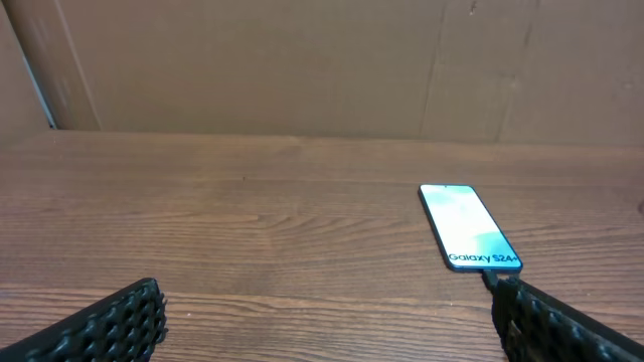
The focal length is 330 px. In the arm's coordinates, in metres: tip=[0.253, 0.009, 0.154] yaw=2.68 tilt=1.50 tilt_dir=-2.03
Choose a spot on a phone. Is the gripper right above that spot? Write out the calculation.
Phone: pixel (477, 250)
Spot straight below the gripper: below the picture
Error right in the picture ~ 0.168 m
Error up in the picture ~ 0.196 m
Picture right, in the arm's axes = (cos(yaw), sin(yaw)) = (cos(2.68), sin(2.68)) = (-0.895, 0.445)
Picture up, in the arm's axes = (-sin(yaw), cos(yaw)) = (-0.445, -0.895)
Move = error right * picture right + error up * picture up = 0.168 * (-0.895, 0.445) + 0.196 * (-0.445, -0.895) = (-0.238, -0.101) m
New position = tip + move = (0.253, 0.009) + (-0.238, -0.101) = (0.015, -0.092) m
Distance to move = sqrt((-0.238)**2 + (-0.101)**2) = 0.259 m
Lined up (within 0.02 m)? 0.259 >= 0.02, so no
